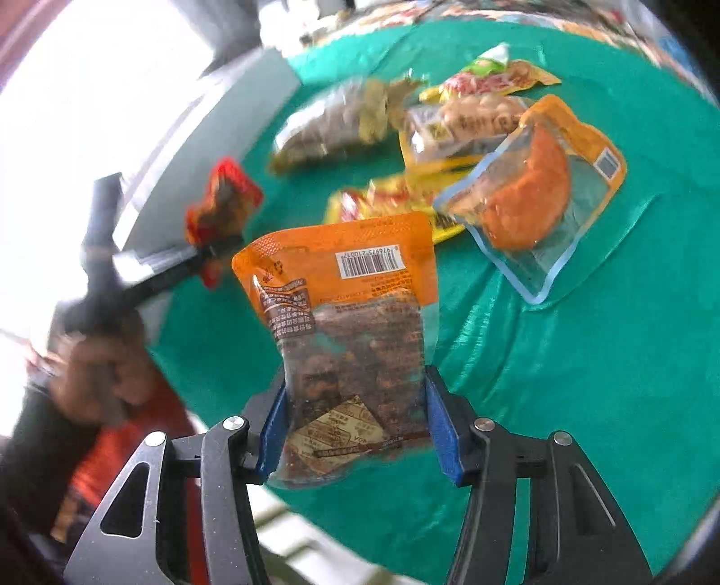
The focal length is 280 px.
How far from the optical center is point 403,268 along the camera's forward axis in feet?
0.348

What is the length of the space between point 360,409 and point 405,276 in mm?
53

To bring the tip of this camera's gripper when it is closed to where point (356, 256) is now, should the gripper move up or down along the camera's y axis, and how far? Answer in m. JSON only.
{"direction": "up", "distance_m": 0.052}

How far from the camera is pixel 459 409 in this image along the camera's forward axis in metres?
0.080

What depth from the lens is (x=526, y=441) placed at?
6.4 centimetres

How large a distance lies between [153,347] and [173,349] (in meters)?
0.069

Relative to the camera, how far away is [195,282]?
0.301 metres

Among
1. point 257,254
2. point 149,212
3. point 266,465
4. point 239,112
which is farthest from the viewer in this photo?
point 239,112

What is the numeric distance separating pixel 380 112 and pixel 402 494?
286mm

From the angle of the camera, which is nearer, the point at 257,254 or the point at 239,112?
the point at 257,254

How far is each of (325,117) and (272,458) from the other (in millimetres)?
235

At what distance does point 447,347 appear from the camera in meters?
0.157

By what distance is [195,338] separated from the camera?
26.7 centimetres

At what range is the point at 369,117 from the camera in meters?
0.200

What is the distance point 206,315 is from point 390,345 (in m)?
0.242

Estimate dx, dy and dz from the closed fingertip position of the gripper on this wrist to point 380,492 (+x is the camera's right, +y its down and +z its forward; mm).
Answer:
(13, 84, 13)

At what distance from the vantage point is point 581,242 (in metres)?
0.136

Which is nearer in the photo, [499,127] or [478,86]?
[499,127]

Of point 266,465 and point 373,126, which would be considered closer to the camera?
point 266,465

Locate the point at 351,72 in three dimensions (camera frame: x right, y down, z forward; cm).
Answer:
(-0.9, -36.9, 34.5)

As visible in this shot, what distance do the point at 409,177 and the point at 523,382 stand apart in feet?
0.491

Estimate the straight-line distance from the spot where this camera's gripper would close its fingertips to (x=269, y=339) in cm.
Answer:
11.4

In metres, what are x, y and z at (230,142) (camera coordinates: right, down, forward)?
(-0.189, -0.231, 0.335)

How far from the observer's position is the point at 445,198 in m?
0.147

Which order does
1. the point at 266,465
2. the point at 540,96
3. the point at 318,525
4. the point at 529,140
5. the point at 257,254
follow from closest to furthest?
1. the point at 266,465
2. the point at 257,254
3. the point at 529,140
4. the point at 318,525
5. the point at 540,96

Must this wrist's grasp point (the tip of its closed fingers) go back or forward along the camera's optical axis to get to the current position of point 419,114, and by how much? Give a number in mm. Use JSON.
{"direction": "forward", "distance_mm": 24}

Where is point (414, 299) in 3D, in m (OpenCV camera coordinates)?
(0.022, 0.000, 0.104)
